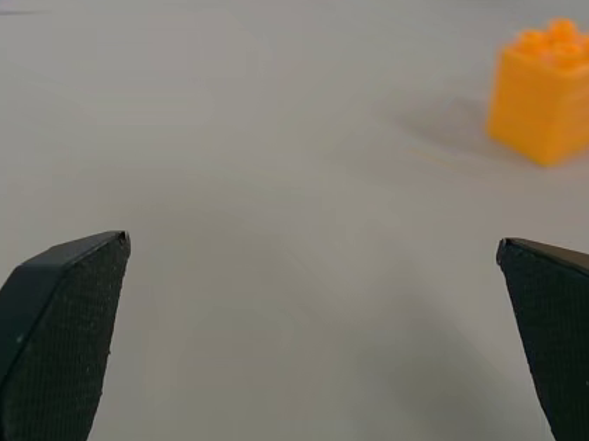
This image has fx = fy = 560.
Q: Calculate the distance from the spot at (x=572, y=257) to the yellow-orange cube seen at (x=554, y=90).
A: Best guess: 0.124 meters.
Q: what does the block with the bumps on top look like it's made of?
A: it looks like it's made of plastic.
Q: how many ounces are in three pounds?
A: there are 48 ounces in three pounds.
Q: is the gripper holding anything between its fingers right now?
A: no, there's nothing between the fingers.
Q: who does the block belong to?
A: can't tell from the photo
